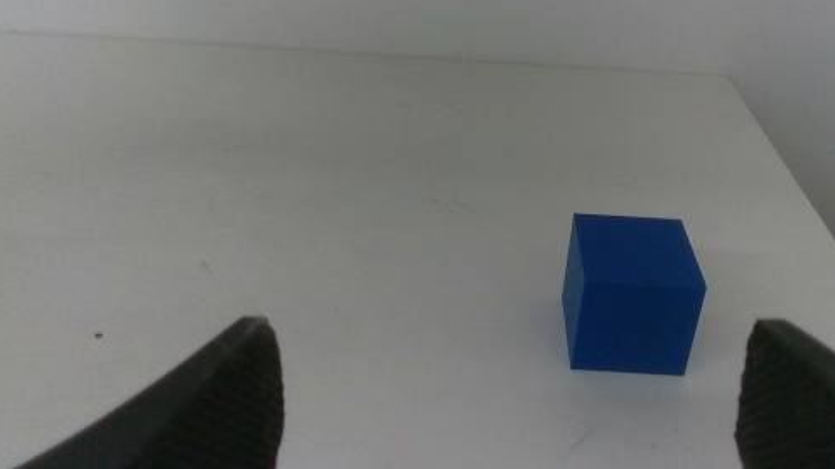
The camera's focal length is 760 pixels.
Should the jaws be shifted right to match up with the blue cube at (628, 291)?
Yes

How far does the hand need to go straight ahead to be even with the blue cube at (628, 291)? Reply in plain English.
The axial distance from the jaws to the blue cube at (628, 291) is 178 millimeters.

